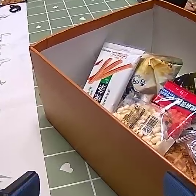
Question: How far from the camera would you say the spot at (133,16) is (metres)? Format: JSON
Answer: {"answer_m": 0.389}

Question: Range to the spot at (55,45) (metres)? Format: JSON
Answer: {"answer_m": 0.329}

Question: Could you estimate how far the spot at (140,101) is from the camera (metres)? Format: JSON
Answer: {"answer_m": 0.341}

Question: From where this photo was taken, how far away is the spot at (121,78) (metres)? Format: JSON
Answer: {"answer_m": 0.337}

